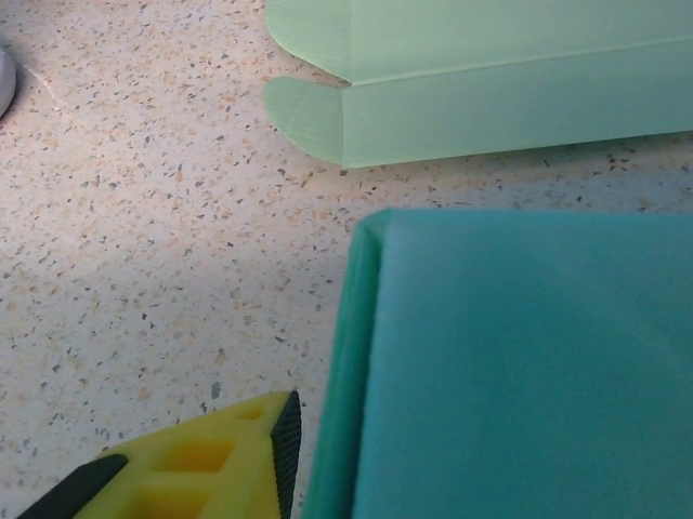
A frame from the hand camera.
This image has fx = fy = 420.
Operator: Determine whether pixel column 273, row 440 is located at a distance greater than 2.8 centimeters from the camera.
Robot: yes
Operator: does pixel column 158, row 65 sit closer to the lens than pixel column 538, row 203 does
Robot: no
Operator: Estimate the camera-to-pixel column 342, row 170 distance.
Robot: 16.6 centimeters
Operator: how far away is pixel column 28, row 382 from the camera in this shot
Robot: 15.3 centimeters
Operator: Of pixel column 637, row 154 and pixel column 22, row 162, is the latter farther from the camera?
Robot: yes
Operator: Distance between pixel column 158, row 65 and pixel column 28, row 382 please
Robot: 15.5 centimeters
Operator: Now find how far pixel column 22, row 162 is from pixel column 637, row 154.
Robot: 26.2 centimeters
